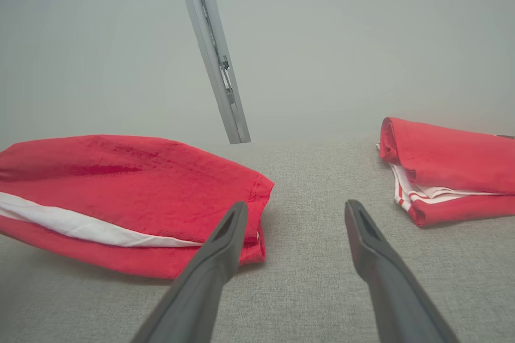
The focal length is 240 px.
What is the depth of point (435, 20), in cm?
56.2
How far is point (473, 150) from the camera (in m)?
0.268
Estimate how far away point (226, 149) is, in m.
0.440
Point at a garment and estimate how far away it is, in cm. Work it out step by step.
Position in the image: (116, 200)
Opposite edges: (116, 270), (131, 137)
Size in pixels = √((131 - 116)² + (270 - 137)²) = 134 px
Physical size ≈ 12.1 cm
Distance = focal length · physical size / size in pixels = 240 · 12.1 / 134 = 21.7 cm
